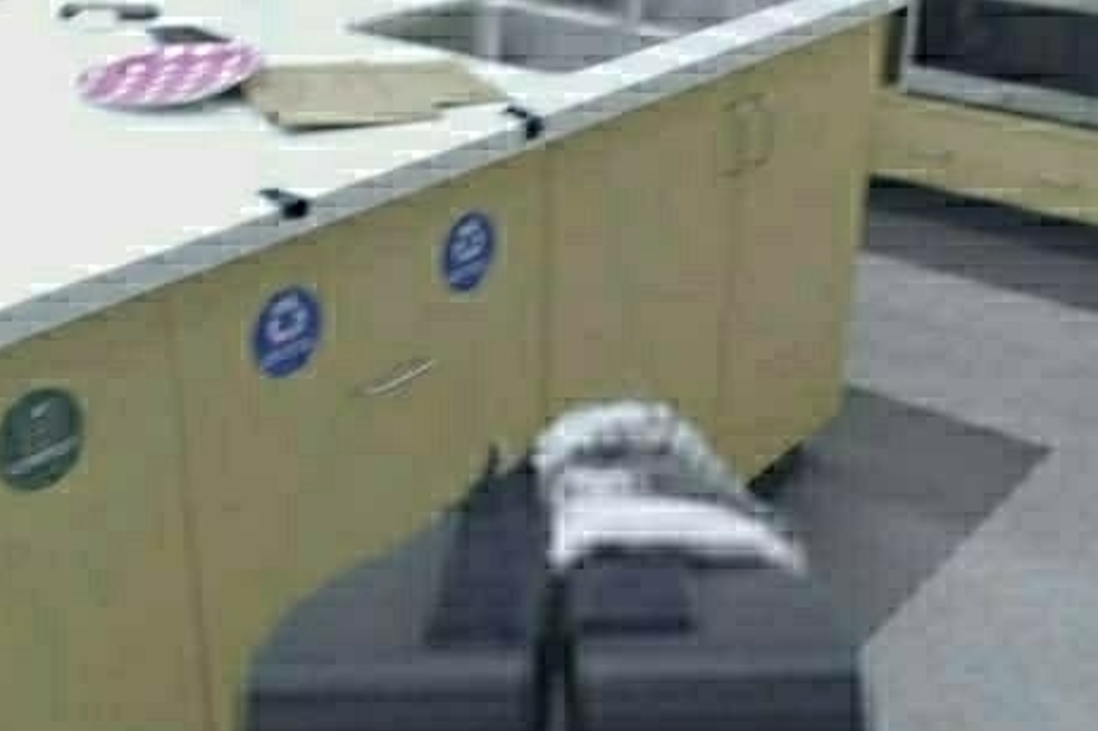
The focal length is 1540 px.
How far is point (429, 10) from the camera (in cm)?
219.2
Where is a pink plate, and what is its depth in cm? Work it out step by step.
Pixel: (186, 72)
Endpoints: (79, 87), (261, 65)
Apparent span = √((261 − 79)² + (87 − 65)²) = 183 px
Physical span ≈ 20.0 cm
Distance from the camera = focal length × physical span ÷ apparent span = 1540 × 20.0 ÷ 183 = 168.3 cm
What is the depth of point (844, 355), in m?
2.833
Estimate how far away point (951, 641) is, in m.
2.310
